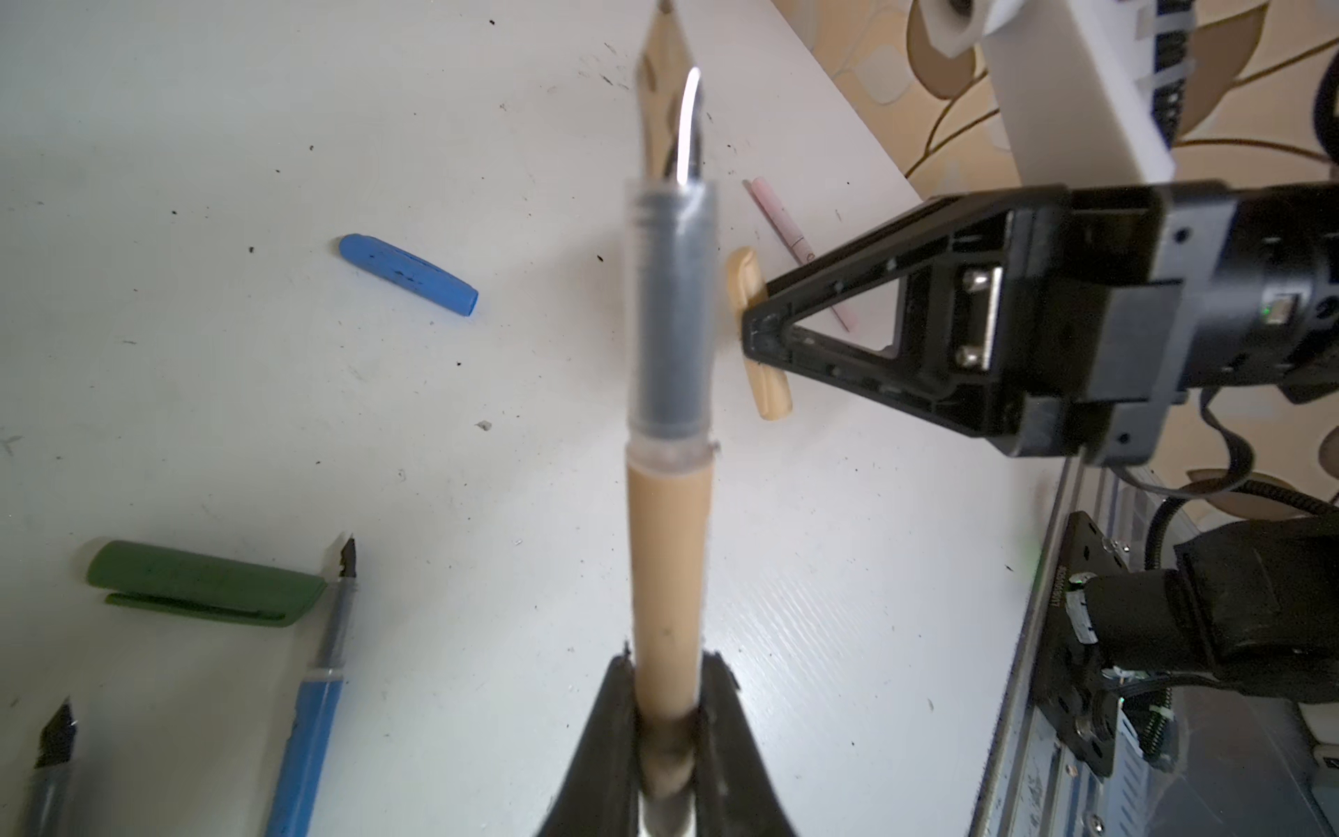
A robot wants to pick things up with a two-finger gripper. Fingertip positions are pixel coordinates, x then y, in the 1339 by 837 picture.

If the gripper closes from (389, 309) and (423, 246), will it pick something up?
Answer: Yes

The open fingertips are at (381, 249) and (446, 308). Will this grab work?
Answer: No

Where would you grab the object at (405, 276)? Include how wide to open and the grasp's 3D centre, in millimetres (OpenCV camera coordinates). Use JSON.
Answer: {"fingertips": [[394, 310], [432, 250]], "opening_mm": 38, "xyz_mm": [-121, -61, 222]}

